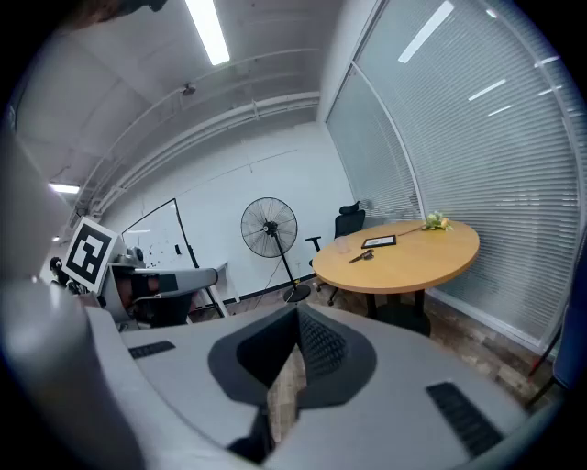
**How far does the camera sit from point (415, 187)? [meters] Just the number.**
0.87

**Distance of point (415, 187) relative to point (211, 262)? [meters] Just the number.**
2.84

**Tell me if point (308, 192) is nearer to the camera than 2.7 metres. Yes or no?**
Yes

